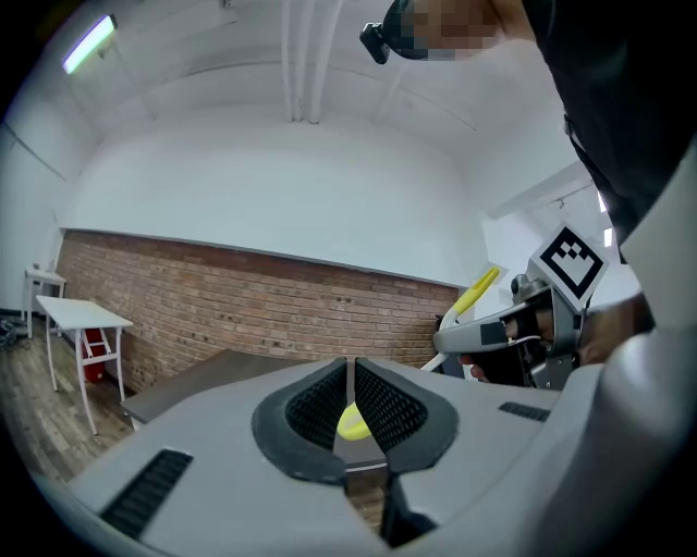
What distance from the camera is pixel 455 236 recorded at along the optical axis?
54.15 inches

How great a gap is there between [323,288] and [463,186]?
199.8cm

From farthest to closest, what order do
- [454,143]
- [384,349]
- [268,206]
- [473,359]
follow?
[454,143]
[384,349]
[268,206]
[473,359]

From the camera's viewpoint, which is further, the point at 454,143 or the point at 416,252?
the point at 454,143

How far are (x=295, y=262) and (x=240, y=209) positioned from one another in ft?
1.739

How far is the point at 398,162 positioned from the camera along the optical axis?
4.464 ft

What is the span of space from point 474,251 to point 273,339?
5.975 feet

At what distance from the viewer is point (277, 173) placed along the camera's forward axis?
3.409 ft

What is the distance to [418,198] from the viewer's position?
4.362 ft

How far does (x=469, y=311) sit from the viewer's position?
1.259 m

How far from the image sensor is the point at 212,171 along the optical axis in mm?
914

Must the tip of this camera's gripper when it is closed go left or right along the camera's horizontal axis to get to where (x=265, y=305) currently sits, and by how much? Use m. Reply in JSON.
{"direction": "left", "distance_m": 0.565}

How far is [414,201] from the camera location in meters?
1.307

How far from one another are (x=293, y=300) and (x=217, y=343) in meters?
0.603

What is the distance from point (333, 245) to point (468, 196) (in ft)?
5.613

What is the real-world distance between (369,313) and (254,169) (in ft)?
4.585

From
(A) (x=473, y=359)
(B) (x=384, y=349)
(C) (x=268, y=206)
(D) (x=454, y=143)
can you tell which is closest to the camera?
(A) (x=473, y=359)

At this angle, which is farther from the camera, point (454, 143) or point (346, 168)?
point (454, 143)

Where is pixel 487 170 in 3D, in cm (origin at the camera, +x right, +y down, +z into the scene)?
(152.9, -118.9, 130.6)

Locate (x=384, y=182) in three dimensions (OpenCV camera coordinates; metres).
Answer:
(0.299, -0.806, 1.263)

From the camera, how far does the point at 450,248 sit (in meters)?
1.328

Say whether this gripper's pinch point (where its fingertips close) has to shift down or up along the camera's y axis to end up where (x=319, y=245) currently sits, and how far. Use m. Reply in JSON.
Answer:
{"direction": "up", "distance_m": 0.257}

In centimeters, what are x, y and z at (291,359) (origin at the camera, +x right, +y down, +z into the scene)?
(-38.3, 54.5, 97.7)

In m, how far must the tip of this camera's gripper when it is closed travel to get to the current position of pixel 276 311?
1.046

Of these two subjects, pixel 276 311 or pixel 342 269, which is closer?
pixel 276 311

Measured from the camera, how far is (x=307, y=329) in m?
1.048

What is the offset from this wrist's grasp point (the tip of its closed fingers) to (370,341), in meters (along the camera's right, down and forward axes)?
(0.146, 0.414, 1.030)
